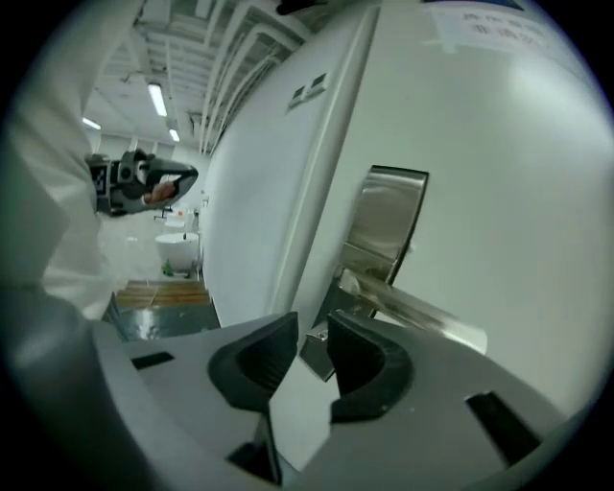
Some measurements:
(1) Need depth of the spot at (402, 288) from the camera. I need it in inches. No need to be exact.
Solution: 6 inches.
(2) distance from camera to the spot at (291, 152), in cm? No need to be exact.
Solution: 39 centimeters.
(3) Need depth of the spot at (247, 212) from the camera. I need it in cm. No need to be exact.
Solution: 59 centimeters.
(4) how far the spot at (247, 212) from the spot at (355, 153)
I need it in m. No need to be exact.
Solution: 0.52 meters.
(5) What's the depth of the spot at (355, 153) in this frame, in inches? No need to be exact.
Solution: 7 inches.
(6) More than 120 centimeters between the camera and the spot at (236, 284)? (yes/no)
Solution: No.
